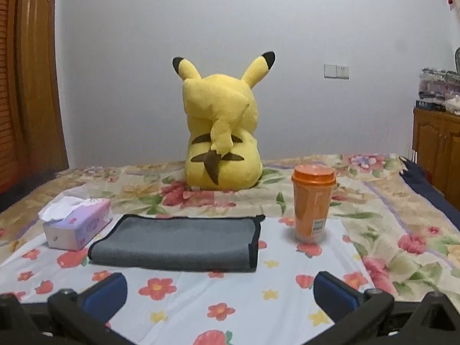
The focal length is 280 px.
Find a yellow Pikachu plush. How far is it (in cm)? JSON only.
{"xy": [223, 159], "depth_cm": 79.2}
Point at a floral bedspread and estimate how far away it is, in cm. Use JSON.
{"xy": [412, 253], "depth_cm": 46.5}
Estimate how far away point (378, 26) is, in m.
1.351
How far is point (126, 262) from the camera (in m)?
0.455
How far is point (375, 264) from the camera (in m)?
0.442
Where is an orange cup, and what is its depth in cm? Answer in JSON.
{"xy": [312, 180], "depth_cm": 45.8}
